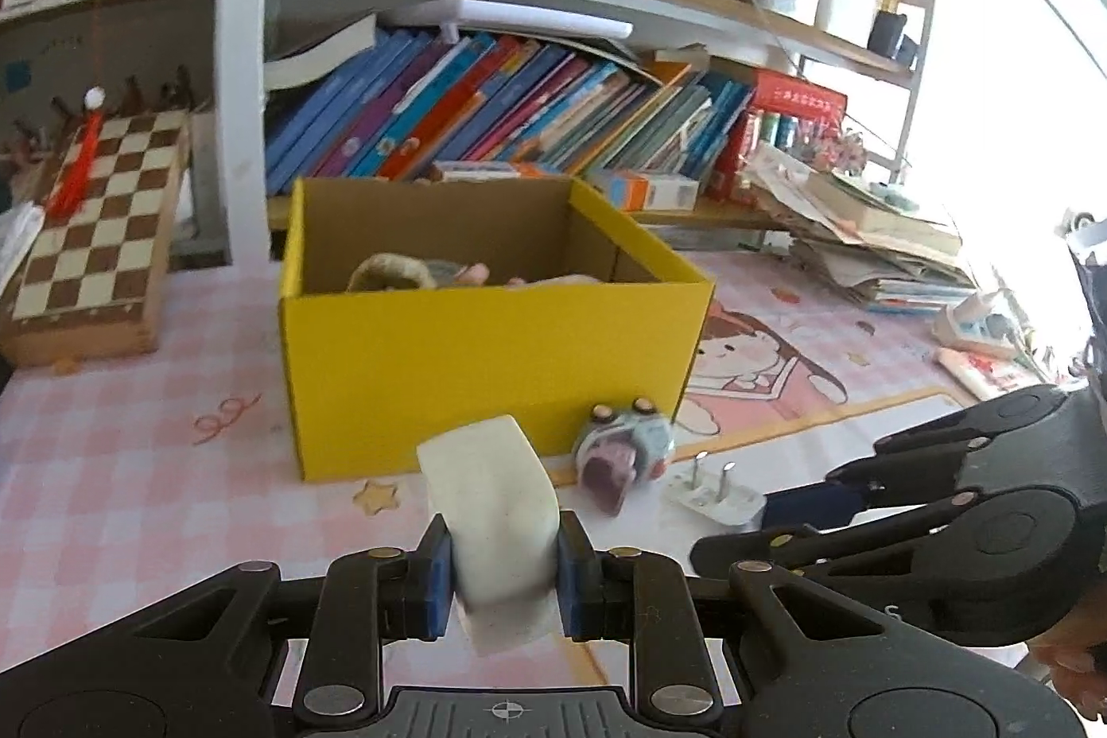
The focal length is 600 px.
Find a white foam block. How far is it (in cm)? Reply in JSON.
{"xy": [493, 510], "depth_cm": 13.7}
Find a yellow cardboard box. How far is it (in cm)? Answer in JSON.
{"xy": [485, 359], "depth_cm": 31.1}
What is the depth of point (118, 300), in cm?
37.7
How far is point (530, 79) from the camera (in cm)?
63.1
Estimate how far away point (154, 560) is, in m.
0.262
